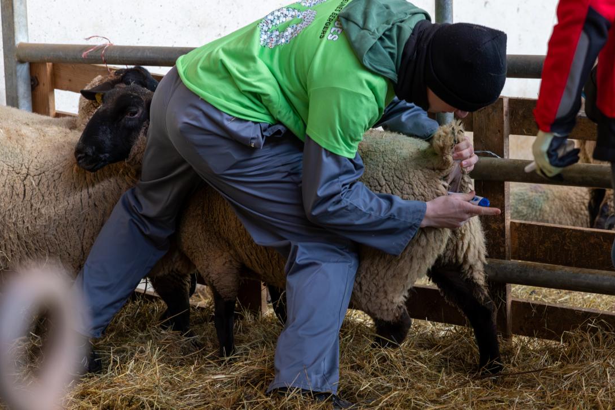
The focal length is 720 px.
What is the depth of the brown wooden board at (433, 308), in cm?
338.7
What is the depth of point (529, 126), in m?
3.062
